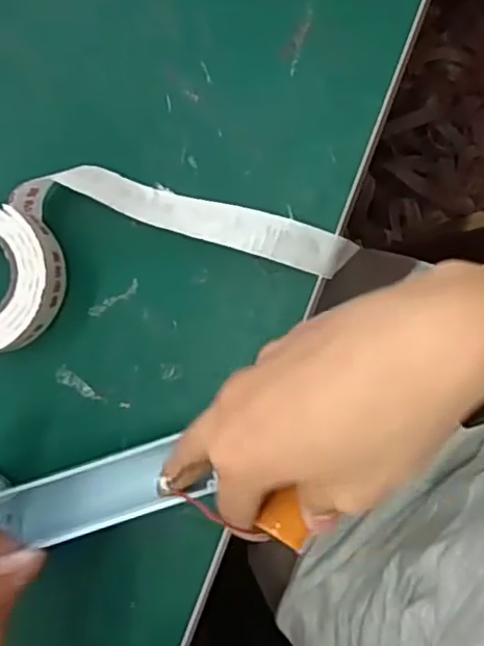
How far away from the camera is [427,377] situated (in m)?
0.184

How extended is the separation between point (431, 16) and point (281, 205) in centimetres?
62.1

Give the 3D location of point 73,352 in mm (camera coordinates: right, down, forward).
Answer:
(-75, 12, 320)

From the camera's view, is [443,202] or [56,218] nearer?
[56,218]

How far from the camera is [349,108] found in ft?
0.940

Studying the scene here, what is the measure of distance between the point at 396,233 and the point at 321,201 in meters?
0.529

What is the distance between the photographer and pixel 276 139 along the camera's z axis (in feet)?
0.971

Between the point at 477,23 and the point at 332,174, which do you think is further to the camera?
the point at 477,23

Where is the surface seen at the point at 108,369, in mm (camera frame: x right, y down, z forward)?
(-59, 20, 316)

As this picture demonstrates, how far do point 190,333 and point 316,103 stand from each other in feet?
0.386

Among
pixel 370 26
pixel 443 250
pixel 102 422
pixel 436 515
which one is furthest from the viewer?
pixel 443 250

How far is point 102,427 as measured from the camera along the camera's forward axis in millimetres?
317

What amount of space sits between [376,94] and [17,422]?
8.65 inches

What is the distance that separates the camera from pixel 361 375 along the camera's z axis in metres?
0.194

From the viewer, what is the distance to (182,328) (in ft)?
1.010

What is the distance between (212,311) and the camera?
30.6cm

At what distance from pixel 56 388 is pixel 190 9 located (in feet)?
0.600

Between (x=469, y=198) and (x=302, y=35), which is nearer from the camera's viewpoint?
(x=302, y=35)

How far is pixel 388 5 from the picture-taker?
0.280m

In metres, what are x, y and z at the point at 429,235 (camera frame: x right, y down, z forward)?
(0.229, -0.107, 0.789)

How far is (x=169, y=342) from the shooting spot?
0.310m

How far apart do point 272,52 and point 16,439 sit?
8.28 inches

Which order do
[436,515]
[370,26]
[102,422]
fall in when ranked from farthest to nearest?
1. [436,515]
2. [102,422]
3. [370,26]
